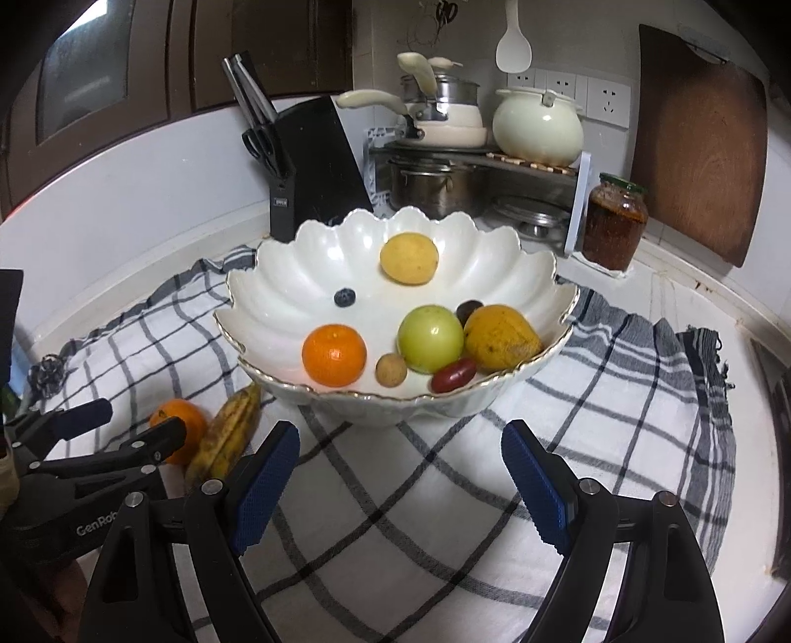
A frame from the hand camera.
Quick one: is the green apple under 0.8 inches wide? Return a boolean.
false
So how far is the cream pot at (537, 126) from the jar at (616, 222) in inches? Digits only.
7.3
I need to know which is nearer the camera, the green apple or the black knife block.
green apple
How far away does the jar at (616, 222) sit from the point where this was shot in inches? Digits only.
13.3
